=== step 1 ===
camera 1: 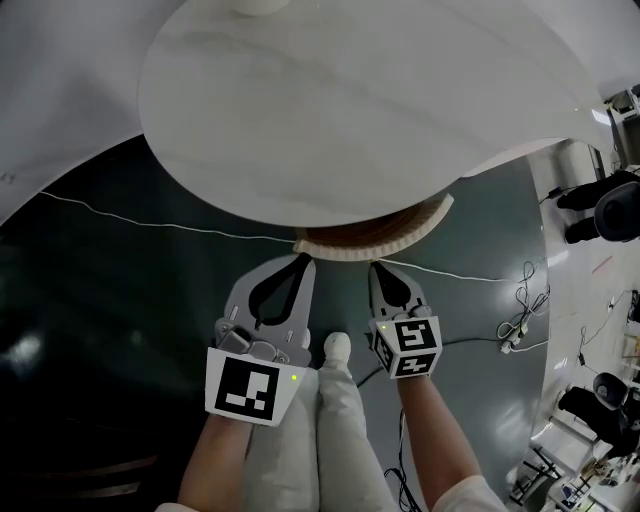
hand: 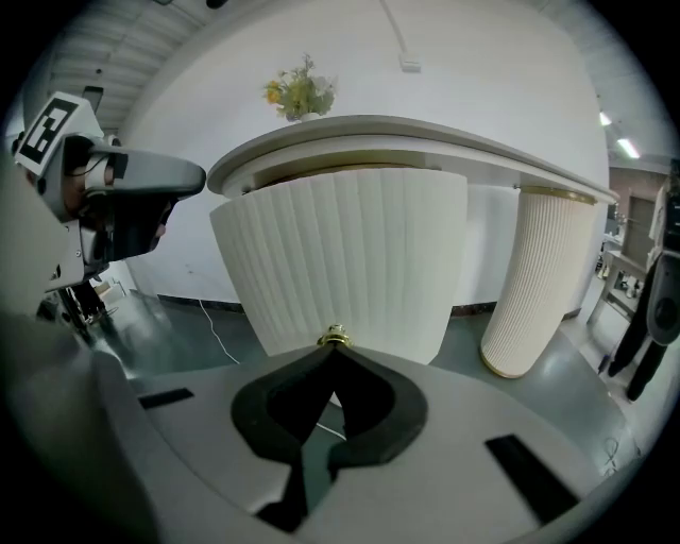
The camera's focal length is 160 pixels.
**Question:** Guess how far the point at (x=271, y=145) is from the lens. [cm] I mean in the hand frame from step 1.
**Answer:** Close to 12.1 cm.

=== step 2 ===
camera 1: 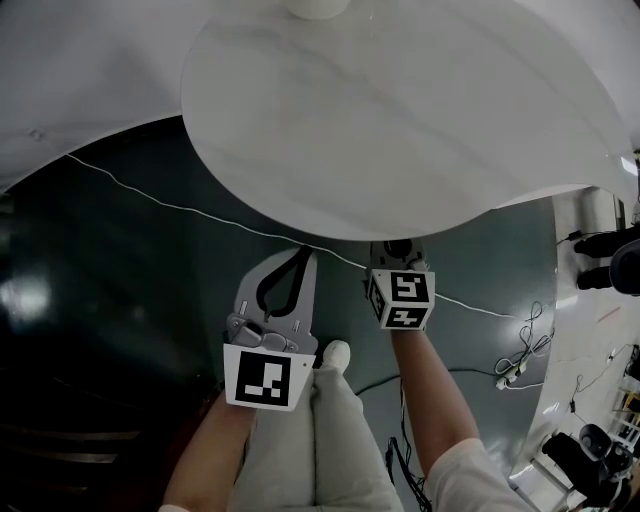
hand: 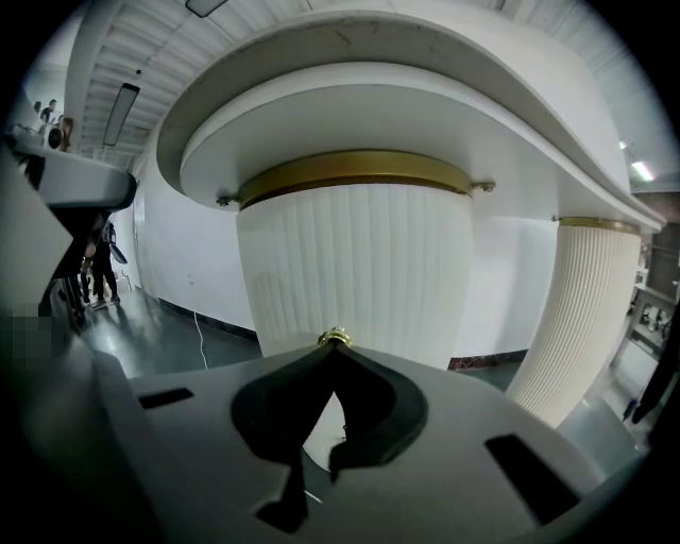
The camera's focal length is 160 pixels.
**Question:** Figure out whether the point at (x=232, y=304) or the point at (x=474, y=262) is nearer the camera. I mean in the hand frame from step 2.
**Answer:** It looks like the point at (x=474, y=262) is nearer.

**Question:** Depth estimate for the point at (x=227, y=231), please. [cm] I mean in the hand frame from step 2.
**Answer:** Roughly 79.7 cm.

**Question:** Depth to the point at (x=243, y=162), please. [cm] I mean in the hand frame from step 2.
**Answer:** About 11.3 cm from the camera.

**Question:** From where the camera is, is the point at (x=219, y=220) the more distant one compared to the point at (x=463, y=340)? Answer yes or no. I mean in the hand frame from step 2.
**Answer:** Yes

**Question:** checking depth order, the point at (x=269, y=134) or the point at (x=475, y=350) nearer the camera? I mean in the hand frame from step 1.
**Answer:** The point at (x=269, y=134) is closest.

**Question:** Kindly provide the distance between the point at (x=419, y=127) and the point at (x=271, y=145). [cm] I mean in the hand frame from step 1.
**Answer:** Around 14.0 cm.

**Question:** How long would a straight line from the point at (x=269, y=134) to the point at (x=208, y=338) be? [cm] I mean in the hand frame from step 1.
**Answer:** It comes to 125.8 cm.

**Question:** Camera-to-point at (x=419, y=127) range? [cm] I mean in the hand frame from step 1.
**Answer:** 11.1 cm, roughly.

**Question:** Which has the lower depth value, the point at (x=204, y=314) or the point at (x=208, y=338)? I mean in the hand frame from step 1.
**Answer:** The point at (x=208, y=338), I think.

